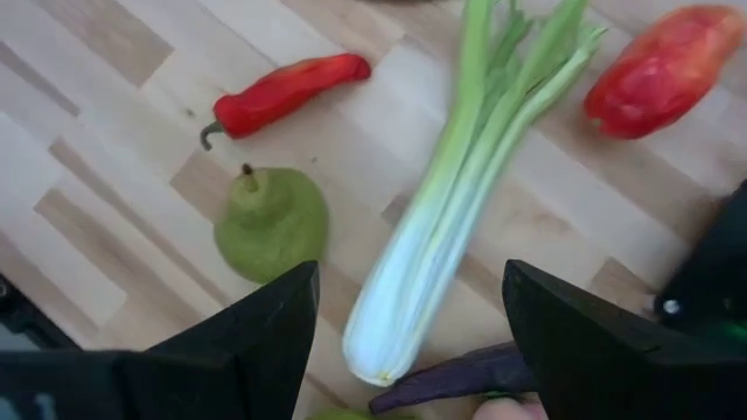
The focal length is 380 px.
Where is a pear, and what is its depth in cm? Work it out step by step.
Pixel: (273, 225)
Edge pixels: (218, 221), (327, 230)
Size in pixels = √((327 − 218)² + (230 − 221)²) = 109 px
Physical size ≈ 7.1 cm
Depth = focal length × physical size ÷ size in pixels = 380 × 7.1 ÷ 109 = 24.8 cm
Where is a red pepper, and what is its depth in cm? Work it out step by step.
Pixel: (250, 110)
Edge pixels: (201, 131), (359, 56)
Size in pixels = √((359 − 201)² + (131 − 56)²) = 175 px
Physical size ≈ 14.2 cm
Depth = focal length × physical size ÷ size in pixels = 380 × 14.2 ÷ 175 = 30.8 cm
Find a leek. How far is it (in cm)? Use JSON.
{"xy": [509, 88], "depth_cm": 26.7}
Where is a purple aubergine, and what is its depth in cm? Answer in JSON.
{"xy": [491, 369], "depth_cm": 26.1}
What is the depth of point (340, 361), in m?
0.291
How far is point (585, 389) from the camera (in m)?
0.071
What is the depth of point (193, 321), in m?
0.299
